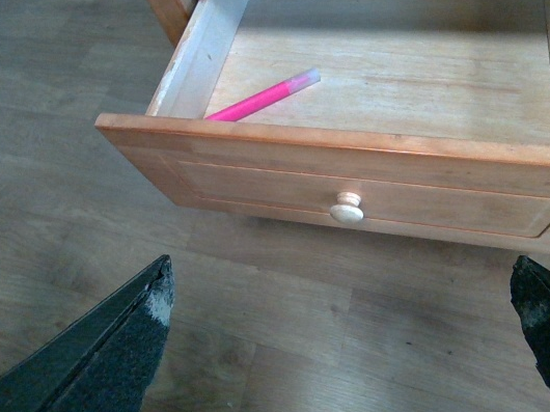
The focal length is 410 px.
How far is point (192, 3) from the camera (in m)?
0.415
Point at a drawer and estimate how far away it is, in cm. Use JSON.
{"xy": [460, 108], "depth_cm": 37.5}
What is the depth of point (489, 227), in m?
0.310
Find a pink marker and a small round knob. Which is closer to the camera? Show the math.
Pink marker: at (248, 106), depth ≈ 40.8 cm
Small round knob: at (345, 212), depth ≈ 30.0 cm
Comparison: 30.0 < 40.8
Closer to the camera: small round knob
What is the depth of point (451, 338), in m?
0.555
